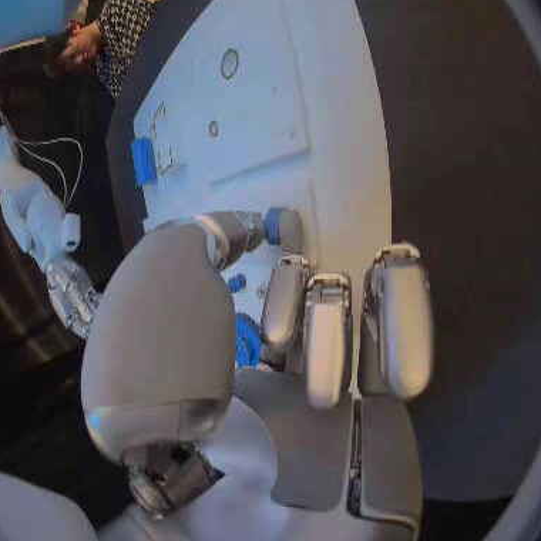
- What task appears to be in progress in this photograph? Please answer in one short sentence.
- A robotic hand appears to be handling a small blue and grey part over a pale board.
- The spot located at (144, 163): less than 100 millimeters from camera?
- No.
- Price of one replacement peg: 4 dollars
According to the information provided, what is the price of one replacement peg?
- 4 dollars
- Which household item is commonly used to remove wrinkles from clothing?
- An iron
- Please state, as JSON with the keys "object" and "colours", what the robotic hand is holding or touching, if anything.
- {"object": "small cylindrical part", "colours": ["blue", "grey"]}
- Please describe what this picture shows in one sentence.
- The picture shows a grey robotic hand above a pale board with blue parts, with another robotic arm on the left and part of a person in the upper left corner.
